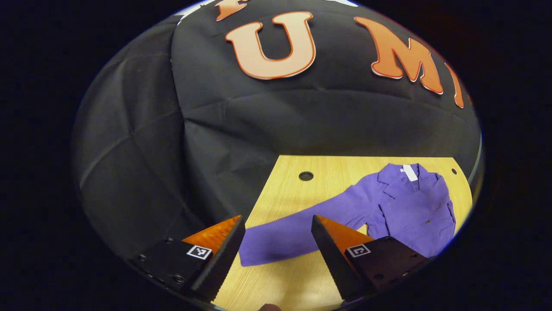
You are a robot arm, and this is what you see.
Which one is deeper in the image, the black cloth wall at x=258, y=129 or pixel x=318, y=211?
The black cloth wall at x=258, y=129
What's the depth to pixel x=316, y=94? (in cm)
~42.6 cm
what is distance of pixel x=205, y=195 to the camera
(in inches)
~26.9 in
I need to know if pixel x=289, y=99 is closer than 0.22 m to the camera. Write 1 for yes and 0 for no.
0
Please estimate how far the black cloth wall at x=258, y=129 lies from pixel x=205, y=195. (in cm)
~50.4 cm
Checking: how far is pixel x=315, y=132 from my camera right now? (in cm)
~54.5 cm
